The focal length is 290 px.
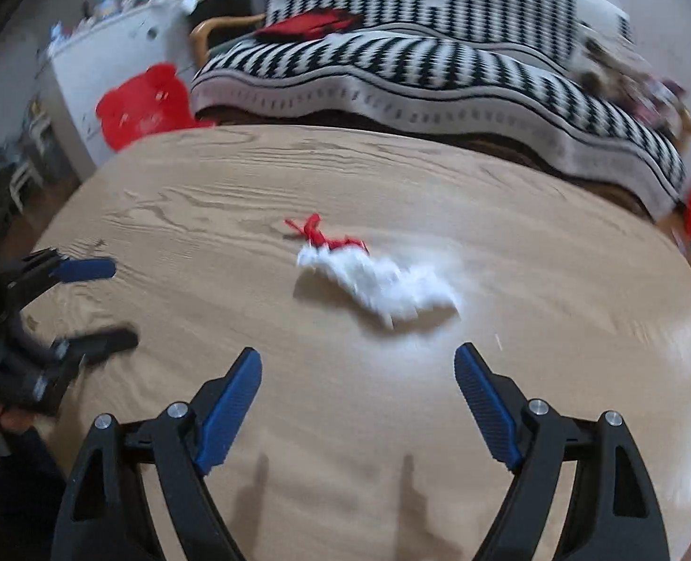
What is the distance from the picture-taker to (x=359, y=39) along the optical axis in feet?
2.104

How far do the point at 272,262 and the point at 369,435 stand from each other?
0.547ft

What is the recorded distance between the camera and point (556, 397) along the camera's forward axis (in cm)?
16.5

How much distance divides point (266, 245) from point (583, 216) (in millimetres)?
373

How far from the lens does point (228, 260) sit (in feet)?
0.858

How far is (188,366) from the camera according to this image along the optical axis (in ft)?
0.673

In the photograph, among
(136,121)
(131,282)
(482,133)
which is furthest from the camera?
(136,121)

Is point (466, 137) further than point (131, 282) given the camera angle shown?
Yes

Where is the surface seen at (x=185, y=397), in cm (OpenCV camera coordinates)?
(-12.8, 9.3, 19.1)

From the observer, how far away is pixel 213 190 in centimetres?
32.8

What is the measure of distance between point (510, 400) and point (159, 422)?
0.106 metres

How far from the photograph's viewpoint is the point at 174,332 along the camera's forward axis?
22.3cm

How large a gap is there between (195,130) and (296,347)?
489mm

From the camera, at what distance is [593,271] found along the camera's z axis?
221mm

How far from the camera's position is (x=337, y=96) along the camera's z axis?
65.1 cm

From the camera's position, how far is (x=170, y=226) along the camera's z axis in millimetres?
301

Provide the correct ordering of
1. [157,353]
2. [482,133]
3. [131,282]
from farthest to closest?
[482,133] > [131,282] > [157,353]

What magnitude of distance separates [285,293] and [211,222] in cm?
13.7

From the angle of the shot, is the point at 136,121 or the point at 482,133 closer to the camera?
the point at 482,133

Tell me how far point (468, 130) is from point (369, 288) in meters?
0.621

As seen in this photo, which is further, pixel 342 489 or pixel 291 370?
pixel 291 370

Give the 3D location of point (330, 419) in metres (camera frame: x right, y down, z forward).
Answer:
(-0.011, 0.094, 0.180)

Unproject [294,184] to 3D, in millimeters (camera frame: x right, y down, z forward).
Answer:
(-60, -110, 316)
